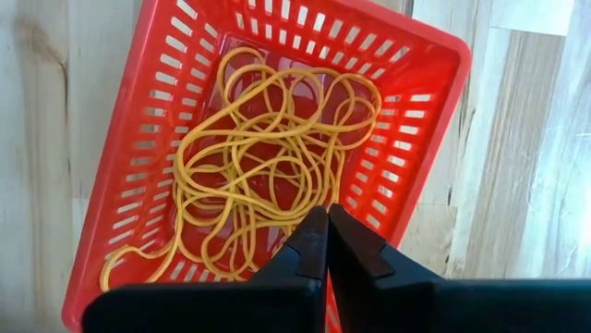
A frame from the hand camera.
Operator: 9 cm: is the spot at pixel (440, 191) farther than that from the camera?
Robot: Yes
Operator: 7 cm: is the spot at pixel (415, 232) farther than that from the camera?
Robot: Yes
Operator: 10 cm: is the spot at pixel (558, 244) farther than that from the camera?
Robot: Yes
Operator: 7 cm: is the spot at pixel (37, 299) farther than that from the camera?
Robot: Yes
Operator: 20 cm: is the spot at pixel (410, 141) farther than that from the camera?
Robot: No
